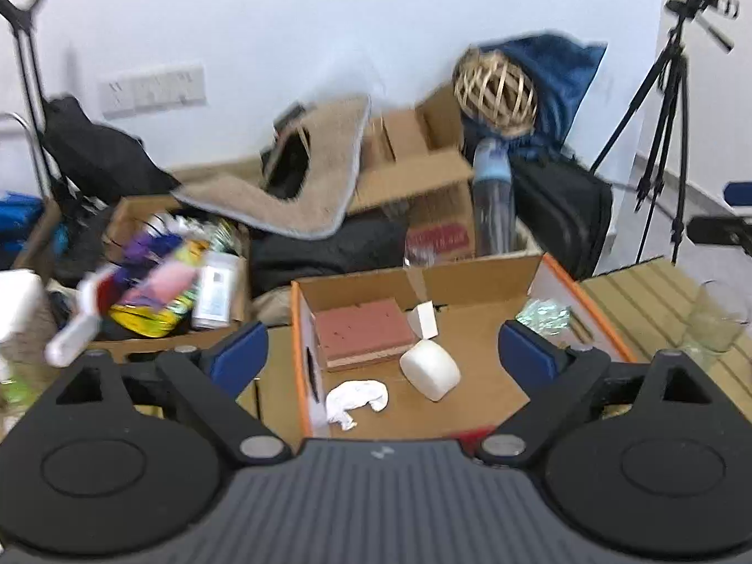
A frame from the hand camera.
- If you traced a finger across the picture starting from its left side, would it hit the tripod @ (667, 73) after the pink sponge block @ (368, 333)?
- Yes.
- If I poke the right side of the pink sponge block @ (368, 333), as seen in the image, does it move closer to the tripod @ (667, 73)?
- No.
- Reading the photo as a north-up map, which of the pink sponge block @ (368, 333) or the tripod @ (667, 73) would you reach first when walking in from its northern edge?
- The tripod.
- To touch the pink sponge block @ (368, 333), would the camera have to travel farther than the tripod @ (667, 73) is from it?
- No.
